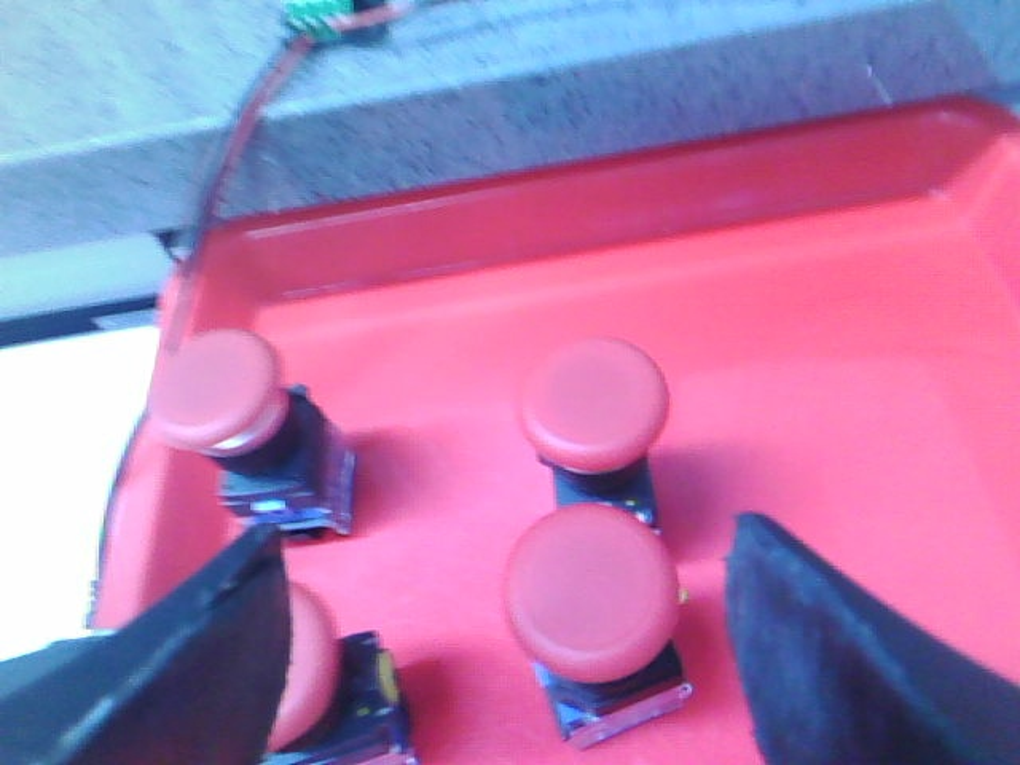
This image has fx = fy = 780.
**Can the hand, opened 1 centimetre, get around the red button at pixel (593, 585)?**
No

**Tell me how far into the scene the red button at pixel (593, 585) sits, measured from the camera. I need it in cm. Answer in a sentence.**
Relative to the camera, the red button at pixel (593, 585) sits at a depth of 16.9 centimetres.

**Camera-to-red tray range, in cm? Answer in a sentence.**
The distance between the lens and the red tray is 30.0 centimetres.

